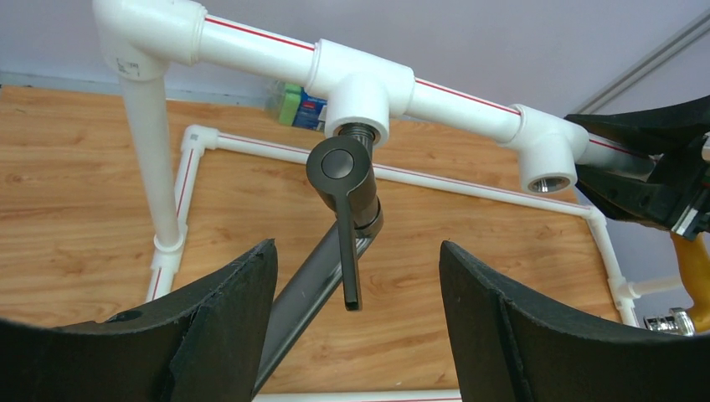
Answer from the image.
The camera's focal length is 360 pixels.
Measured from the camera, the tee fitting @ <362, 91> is 20.8 cm away.
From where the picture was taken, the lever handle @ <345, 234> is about 15.8 cm away.
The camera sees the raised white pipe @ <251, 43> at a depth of 19.8 cm.
